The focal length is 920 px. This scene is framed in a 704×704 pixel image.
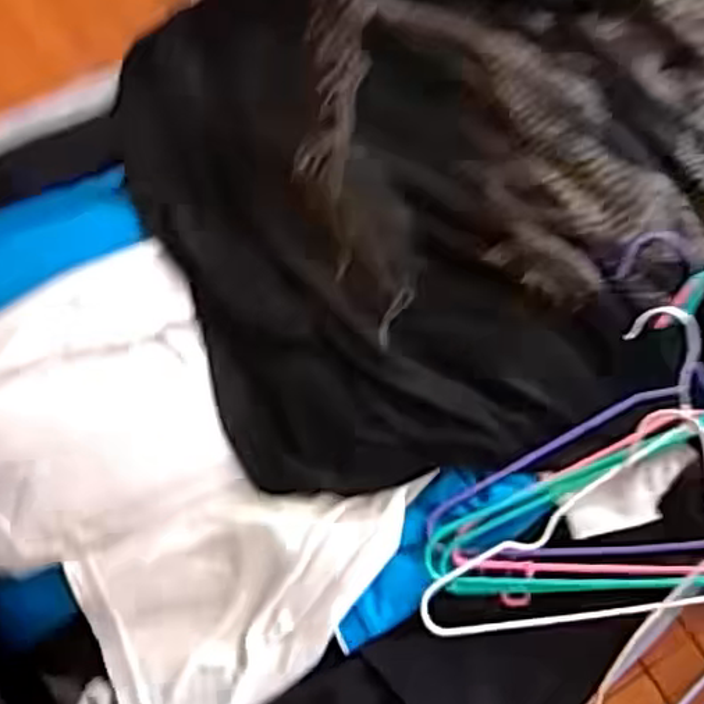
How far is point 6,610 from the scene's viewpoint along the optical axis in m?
0.618

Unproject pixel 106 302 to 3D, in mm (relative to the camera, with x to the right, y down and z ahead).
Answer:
(-176, -33, 690)

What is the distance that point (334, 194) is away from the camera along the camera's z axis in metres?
0.706

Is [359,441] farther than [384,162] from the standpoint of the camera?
No

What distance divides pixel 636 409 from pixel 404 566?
0.638 ft

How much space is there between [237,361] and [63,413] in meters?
0.123

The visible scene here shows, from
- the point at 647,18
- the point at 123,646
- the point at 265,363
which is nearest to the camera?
the point at 123,646

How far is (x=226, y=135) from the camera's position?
0.729 meters

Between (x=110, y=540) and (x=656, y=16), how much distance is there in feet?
1.861

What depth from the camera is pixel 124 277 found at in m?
0.696

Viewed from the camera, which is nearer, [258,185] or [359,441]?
[359,441]

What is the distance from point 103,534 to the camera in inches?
24.50

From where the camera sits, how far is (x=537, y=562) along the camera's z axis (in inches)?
23.77

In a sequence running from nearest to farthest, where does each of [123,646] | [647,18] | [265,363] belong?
[123,646] < [265,363] < [647,18]

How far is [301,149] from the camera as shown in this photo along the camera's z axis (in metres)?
0.714

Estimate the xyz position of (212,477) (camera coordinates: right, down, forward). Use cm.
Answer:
(-9.5, 8.7, 63.1)

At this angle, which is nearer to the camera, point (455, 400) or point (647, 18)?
point (455, 400)

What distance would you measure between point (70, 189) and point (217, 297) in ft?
0.466

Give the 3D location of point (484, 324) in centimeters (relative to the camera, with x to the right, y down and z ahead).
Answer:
(9.5, -1.9, 65.7)

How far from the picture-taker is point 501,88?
0.715m

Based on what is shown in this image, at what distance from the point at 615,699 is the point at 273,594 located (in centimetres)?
24.4

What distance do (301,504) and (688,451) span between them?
26.8 centimetres

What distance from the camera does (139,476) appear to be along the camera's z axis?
0.630 meters
